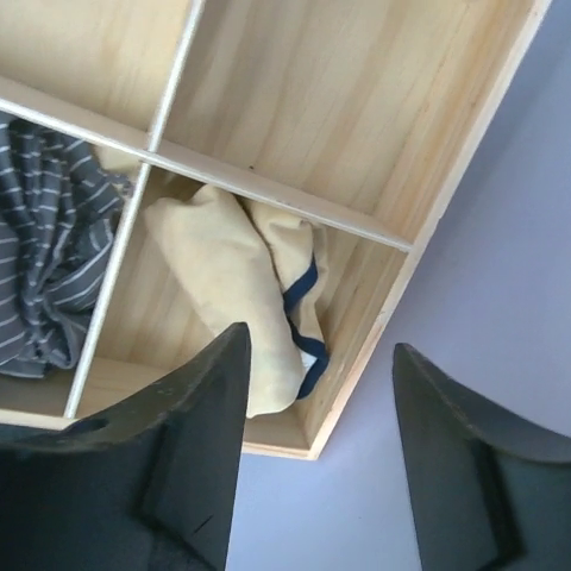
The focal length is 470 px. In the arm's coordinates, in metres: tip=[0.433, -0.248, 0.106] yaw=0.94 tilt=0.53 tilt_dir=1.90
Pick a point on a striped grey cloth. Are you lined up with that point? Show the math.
Striped grey cloth: pixel (29, 202)
Where the gripper would land: (279, 287)
Offset right in the image ≈ -0.087 m
Offset up in the image ≈ 0.039 m
Image right, in the arm's axes = (cos(yaw), sin(yaw)) = (cos(0.94), sin(0.94)) = (0.590, 0.808)
Image up, in the arm's axes = (-sin(yaw), cos(yaw)) = (-0.808, 0.590)
Move = offset right × image right + offset up × image up = -0.087 × (0.590, 0.808) + 0.039 × (-0.808, 0.590) = (-0.083, -0.047) m
Goal = tip + move = (0.433, -0.248) + (-0.083, -0.047) = (0.350, -0.295) m
Distance to move = √((-0.083)² + (-0.047)²) = 0.095 m
Lined up (within 0.02 m)? 0.095 ≥ 0.02, so no
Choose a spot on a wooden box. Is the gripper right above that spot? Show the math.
Wooden box: pixel (340, 113)
Where the gripper would land: (279, 287)
Offset right in the image ≈ 0.039 m
Offset up in the image ≈ 0.064 m
Image right, in the arm's axes = (cos(yaw), sin(yaw)) = (cos(0.94), sin(0.94)) = (0.590, 0.808)
Image up, in the arm's axes = (-sin(yaw), cos(yaw)) = (-0.808, 0.590)
Move = offset right × image right + offset up × image up = 0.039 × (0.590, 0.808) + 0.064 × (-0.808, 0.590) = (-0.029, 0.069) m
Goal = tip + move = (0.433, -0.248) + (-0.029, 0.069) = (0.404, -0.179) m
Distance to move = √((-0.029)² + 0.069²) = 0.075 m
Lined up (within 0.02 m)? 0.075 ≥ 0.02, so no
